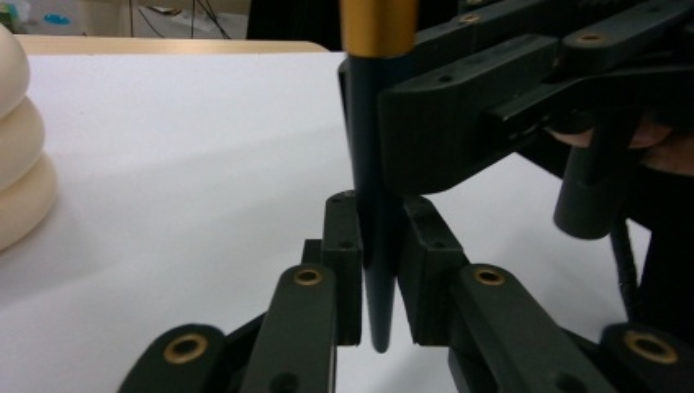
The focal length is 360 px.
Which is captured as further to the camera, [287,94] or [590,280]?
[287,94]

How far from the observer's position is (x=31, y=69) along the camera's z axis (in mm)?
300

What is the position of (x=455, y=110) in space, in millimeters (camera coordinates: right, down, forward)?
(20, -16, 65)

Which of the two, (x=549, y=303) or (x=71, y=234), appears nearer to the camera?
(x=71, y=234)

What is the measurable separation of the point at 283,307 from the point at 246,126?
11.77 inches

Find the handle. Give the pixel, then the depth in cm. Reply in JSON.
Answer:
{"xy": [377, 27], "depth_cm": 6.3}

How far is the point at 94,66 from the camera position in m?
0.335

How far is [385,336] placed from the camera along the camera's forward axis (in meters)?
0.116

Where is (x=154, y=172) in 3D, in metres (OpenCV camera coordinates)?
(-0.137, -0.017, 0.253)

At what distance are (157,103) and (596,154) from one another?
334mm

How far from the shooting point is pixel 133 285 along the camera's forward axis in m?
0.184

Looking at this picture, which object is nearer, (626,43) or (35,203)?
(626,43)

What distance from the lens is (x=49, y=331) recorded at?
0.156 metres

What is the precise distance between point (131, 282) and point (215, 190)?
0.292 ft

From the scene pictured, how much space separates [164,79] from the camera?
357 millimetres

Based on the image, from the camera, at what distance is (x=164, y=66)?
0.378 metres

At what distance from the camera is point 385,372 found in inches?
7.54

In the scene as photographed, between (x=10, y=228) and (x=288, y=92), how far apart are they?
304 mm
